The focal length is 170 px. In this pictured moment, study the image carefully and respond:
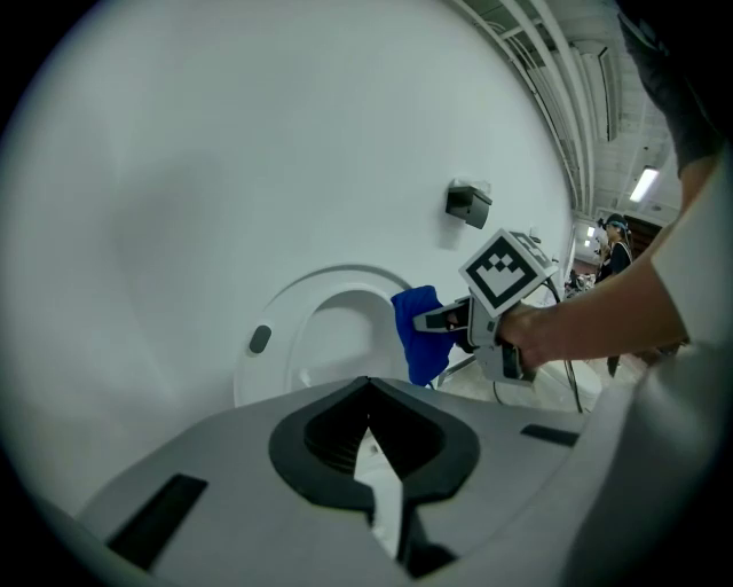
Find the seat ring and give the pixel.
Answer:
(300, 344)

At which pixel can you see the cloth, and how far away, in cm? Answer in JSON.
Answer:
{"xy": [417, 335], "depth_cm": 26.8}

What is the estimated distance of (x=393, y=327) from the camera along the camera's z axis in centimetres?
29.1

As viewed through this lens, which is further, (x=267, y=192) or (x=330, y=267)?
(x=267, y=192)

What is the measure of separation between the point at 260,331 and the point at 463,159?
0.895 metres

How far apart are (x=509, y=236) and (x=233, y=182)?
0.528 meters

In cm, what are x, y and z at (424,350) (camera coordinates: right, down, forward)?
(9.1, 9.0, 25.8)

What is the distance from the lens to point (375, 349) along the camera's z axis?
0.292 metres

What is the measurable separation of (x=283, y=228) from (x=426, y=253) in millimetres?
496

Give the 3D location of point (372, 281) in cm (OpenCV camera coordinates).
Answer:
(0.9, -1.7, 25.4)

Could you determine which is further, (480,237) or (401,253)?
(480,237)

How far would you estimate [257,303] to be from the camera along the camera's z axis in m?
0.422

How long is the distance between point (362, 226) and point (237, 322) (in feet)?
1.474

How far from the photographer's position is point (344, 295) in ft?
0.801

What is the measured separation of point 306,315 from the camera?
0.701 ft

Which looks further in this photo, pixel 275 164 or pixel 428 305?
pixel 275 164

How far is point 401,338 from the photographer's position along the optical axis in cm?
28.0

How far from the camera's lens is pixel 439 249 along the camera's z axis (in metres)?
0.652

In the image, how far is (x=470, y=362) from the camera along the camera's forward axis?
1235 millimetres
